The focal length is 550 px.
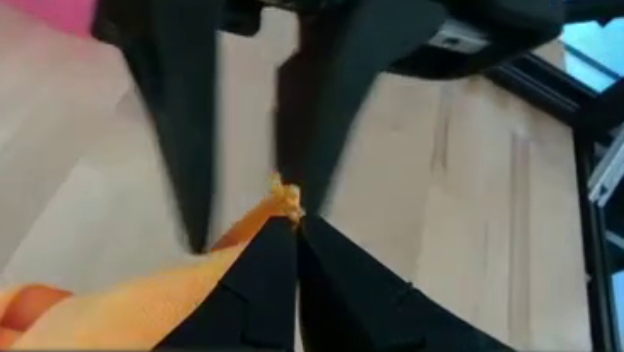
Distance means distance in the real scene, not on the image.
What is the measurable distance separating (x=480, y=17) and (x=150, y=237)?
0.897ft

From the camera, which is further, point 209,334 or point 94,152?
point 94,152

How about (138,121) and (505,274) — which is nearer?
(138,121)

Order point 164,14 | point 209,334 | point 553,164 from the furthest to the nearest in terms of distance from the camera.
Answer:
point 553,164
point 164,14
point 209,334

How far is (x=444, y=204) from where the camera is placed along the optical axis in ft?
1.768

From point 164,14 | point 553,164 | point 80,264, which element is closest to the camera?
point 164,14

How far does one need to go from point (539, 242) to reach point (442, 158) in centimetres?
12.4

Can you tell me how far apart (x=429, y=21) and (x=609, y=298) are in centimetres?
51.3

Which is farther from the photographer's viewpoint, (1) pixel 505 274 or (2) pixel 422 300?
(1) pixel 505 274

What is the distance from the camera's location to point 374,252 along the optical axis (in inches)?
18.41

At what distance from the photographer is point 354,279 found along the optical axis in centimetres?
7.9

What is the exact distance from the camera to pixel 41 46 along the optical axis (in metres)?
0.412

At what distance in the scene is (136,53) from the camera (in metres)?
0.159

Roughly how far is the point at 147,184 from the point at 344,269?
0.339 m

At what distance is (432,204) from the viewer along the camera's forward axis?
531 mm

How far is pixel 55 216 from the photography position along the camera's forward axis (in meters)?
0.351

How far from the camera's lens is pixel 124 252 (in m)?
0.363

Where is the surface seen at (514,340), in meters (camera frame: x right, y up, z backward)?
(0.167, -0.137, -0.490)

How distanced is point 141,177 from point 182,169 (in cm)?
27.4

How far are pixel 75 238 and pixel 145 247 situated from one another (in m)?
0.047

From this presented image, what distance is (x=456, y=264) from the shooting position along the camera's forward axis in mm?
504

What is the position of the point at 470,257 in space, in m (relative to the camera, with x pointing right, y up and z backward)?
(0.139, -0.072, -0.517)

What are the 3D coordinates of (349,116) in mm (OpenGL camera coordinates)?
(10, 17, -159)
